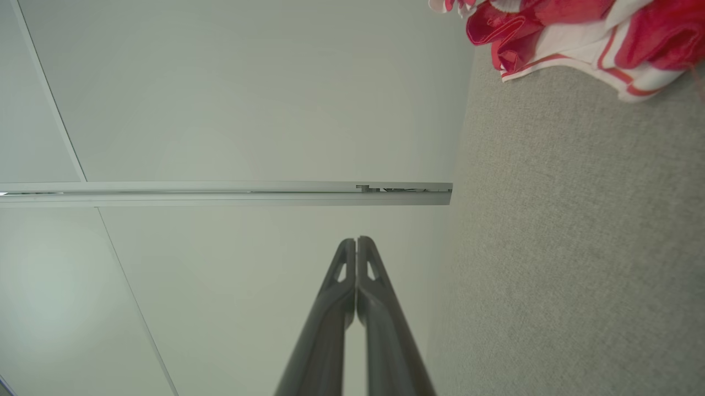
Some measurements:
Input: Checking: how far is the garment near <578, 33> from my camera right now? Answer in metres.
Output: around 0.151 m
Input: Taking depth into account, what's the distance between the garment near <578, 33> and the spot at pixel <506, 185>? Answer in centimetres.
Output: around 11.9 cm
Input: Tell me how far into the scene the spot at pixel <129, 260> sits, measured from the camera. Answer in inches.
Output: around 33.2 in
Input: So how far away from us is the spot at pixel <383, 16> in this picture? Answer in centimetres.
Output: around 58.4 cm
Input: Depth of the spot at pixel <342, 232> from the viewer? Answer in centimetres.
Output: around 79.9 cm
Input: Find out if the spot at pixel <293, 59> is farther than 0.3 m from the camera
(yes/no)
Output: yes
